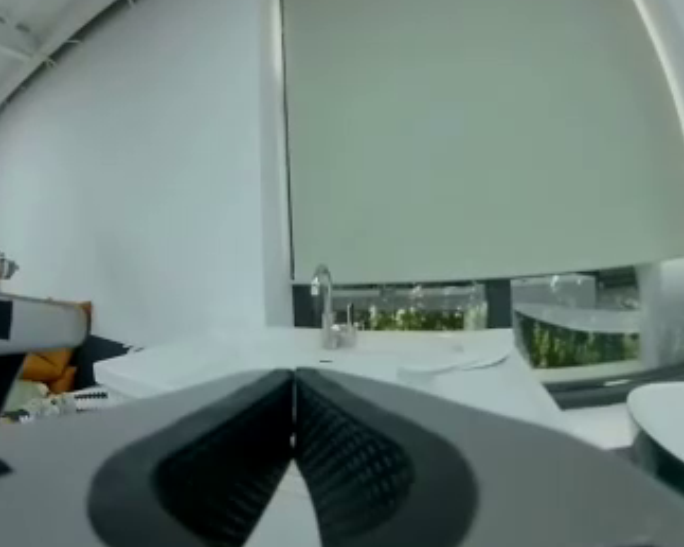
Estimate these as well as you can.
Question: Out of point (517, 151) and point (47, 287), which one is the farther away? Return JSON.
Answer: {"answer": "point (47, 287)"}

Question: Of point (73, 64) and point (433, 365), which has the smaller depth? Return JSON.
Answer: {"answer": "point (433, 365)"}

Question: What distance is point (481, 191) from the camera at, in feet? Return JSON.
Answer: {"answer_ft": 3.3}

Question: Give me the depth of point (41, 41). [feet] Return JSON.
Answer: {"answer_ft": 4.5}

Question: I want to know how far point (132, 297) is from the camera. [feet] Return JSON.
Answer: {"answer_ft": 4.3}

